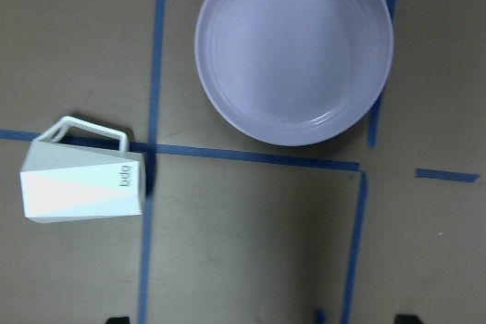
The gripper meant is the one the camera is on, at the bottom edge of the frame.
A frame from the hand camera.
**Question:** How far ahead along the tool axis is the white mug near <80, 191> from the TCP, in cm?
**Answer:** Approx. 25.1 centimetres

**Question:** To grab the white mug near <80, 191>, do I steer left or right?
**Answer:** Left

